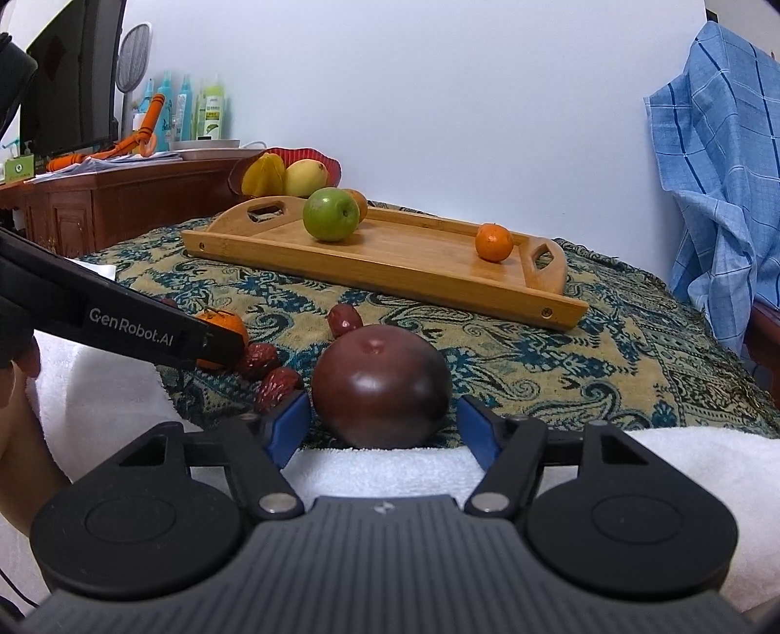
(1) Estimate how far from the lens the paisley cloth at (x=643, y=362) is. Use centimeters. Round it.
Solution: The paisley cloth at (x=643, y=362) sits about 23 cm away.
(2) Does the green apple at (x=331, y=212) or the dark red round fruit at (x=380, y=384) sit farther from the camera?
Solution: The green apple is the farther one.
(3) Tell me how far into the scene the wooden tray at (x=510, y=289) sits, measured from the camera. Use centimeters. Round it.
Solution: I'd say 26 cm.
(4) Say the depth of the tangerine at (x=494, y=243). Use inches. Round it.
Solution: Somewhere near 14 in.
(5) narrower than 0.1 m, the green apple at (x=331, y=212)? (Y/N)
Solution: Y
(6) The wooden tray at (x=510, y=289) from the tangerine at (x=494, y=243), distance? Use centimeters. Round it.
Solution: Looks like 13 cm.
